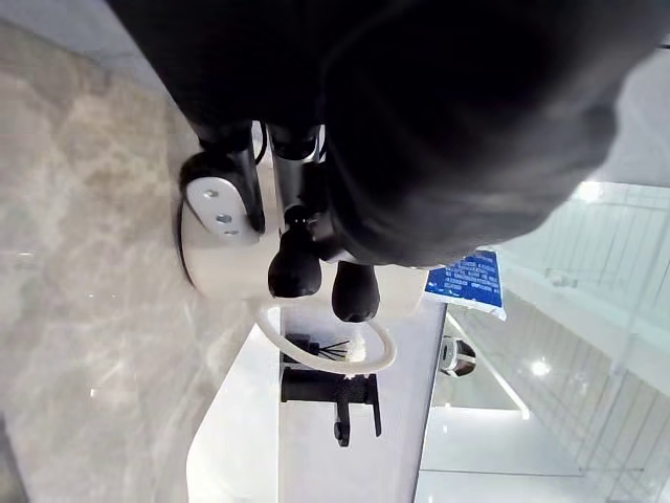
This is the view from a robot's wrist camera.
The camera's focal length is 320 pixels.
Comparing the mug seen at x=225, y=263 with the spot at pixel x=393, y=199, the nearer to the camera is the spot at pixel x=393, y=199.
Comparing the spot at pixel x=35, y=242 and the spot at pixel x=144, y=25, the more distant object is the spot at pixel x=35, y=242.
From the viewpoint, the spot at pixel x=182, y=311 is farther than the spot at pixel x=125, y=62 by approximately 67 mm.
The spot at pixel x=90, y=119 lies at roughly 122 mm from the camera.
